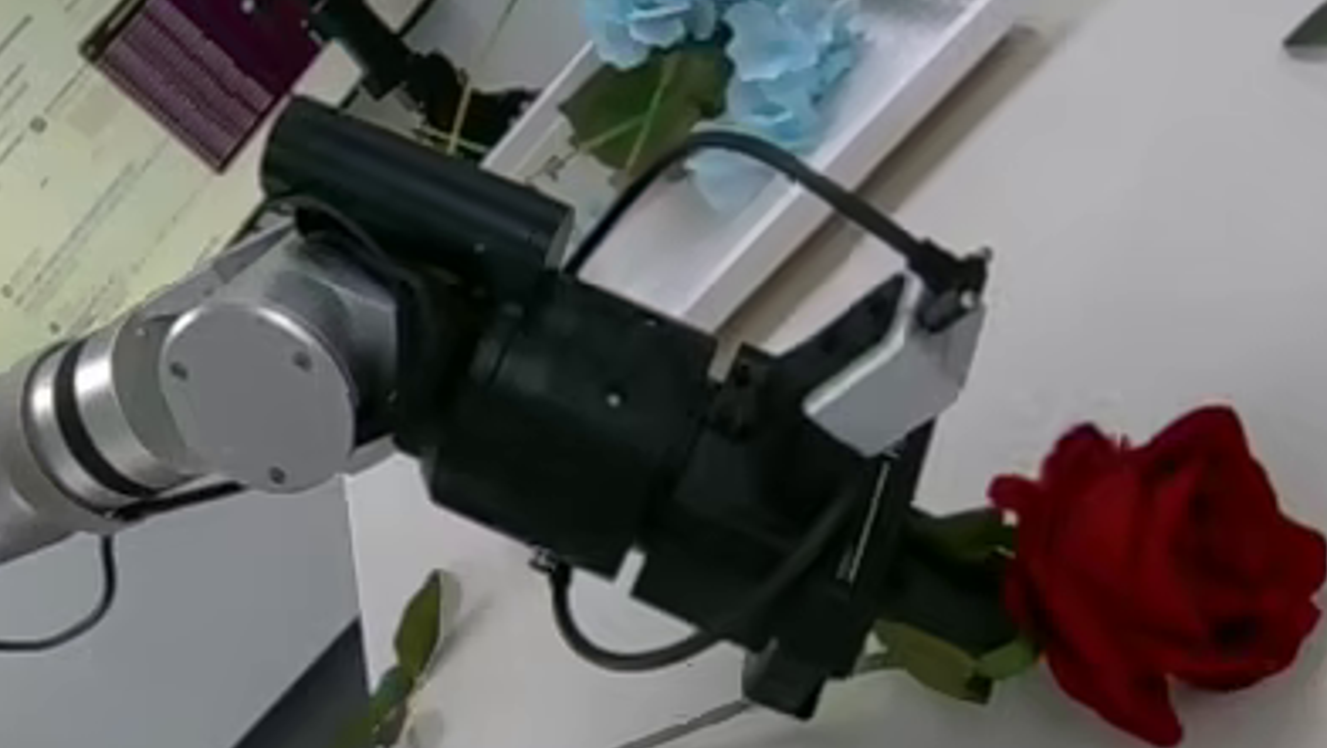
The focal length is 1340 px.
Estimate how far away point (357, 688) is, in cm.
276.6
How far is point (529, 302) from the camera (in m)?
0.408
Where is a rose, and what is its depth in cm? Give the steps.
Position in the image: (1159, 570)
Endpoints: (1068, 430), (1242, 688)
Apparent size = sqrt((1242 - 1068)^2 + (688 - 430)^2) = 311 px
Real size ≈ 8.9 cm
Depth = focal length * real size / apparent size = 1340 * 8.9 / 311 = 38.3 cm
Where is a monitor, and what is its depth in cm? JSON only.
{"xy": [18, 62], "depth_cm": 198.1}
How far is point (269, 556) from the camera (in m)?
2.855
